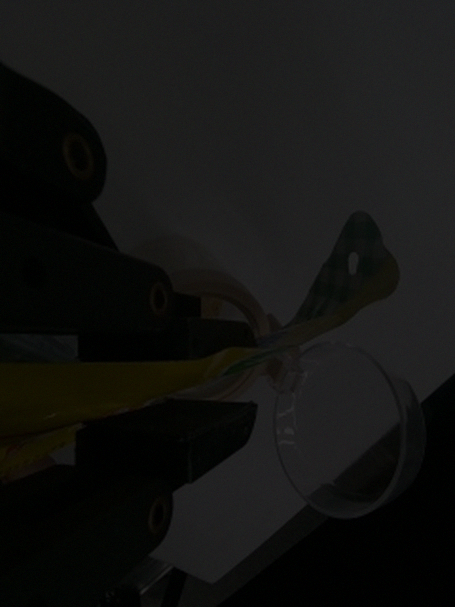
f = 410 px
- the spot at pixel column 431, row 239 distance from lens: 0.343 meters
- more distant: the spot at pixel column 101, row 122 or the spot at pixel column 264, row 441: the spot at pixel column 264, row 441
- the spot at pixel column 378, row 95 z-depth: 0.286 meters
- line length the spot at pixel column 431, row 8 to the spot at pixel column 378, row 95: 0.057 meters
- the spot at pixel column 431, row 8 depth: 0.276 meters
